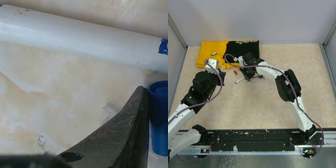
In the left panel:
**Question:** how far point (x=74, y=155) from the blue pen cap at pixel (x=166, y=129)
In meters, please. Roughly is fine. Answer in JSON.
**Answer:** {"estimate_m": 0.07}

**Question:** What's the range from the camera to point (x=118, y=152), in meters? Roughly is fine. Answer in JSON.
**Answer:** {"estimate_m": 0.08}

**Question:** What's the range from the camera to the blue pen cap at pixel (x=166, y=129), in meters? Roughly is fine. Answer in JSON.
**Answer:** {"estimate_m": 0.14}

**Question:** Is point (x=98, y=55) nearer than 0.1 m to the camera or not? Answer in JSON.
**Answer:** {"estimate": false}

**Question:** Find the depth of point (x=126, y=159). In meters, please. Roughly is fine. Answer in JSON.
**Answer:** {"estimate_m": 0.08}

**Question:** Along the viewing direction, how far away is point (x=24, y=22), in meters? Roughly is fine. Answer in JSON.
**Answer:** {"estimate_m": 0.14}

